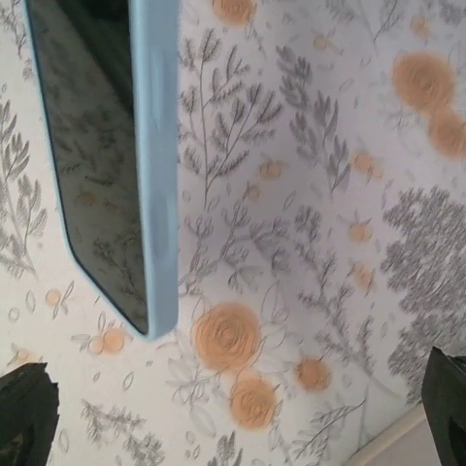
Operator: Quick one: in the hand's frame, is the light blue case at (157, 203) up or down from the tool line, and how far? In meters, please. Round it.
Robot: Up: 0.03 meters.
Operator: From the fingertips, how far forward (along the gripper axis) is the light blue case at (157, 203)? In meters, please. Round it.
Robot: 0.04 meters.
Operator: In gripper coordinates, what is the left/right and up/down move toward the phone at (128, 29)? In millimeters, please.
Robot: Left: 28 millimeters, up: 74 millimeters.
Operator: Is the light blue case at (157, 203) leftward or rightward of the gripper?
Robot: Left.
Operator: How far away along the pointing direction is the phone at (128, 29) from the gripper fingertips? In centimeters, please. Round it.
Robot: 3 centimeters.
